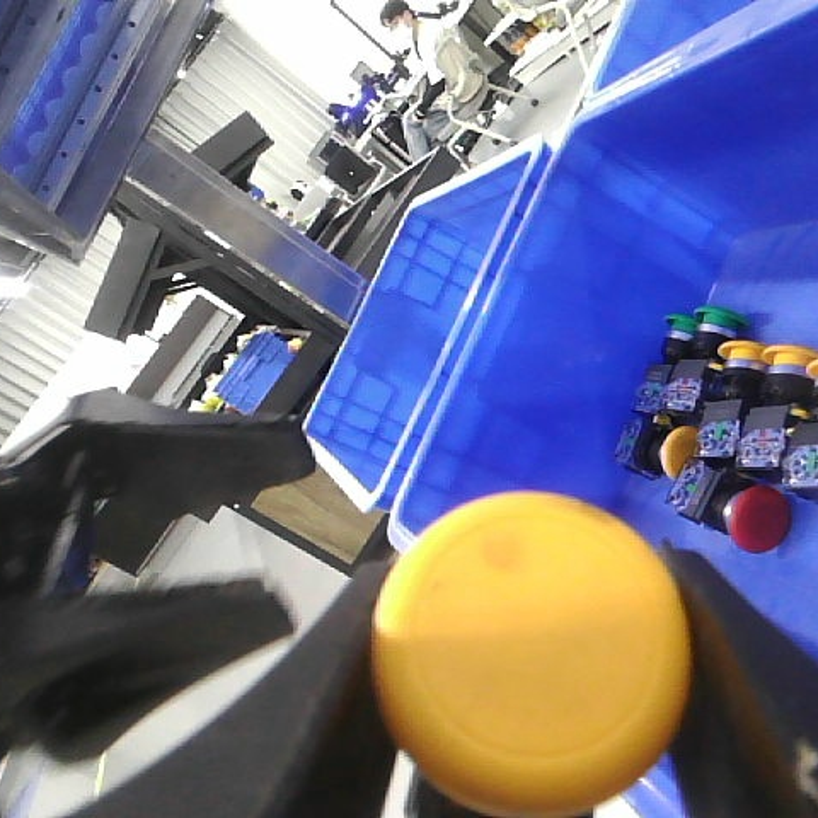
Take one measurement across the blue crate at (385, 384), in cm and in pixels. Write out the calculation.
True size ≈ 31.8 cm
Opposite edges: (339, 483), (485, 164)
Size in the image = √((485 - 339)² + (483 - 164)²) = 351 px
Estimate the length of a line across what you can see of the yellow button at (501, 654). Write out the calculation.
True size ≈ 3.5 cm
Opposite edges: (374, 654), (689, 654)
Size in the image = 689 - 374 = 315 px
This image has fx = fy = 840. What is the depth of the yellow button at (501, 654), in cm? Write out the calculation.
Depth = focal length · true size / size in the image = 840 · 3.5 / 315 = 9.3 cm
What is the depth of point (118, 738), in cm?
22.8
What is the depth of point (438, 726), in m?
0.09
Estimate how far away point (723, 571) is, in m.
0.50
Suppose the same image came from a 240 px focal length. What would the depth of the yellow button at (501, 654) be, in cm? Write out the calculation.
Depth = focal length · true size / size in the image = 240 · 3.5 / 315 = 2.7 cm
